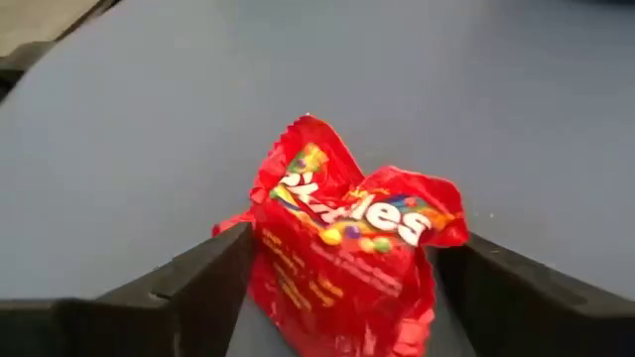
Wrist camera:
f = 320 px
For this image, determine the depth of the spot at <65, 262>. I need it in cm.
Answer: Roughly 11.1 cm.
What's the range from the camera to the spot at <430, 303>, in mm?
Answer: 83 mm.
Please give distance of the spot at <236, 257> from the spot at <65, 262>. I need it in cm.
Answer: Just about 7.1 cm.
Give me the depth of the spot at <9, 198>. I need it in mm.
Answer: That's 127 mm.
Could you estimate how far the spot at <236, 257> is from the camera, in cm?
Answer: Depth: 8.7 cm.
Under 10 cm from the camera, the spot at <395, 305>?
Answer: yes
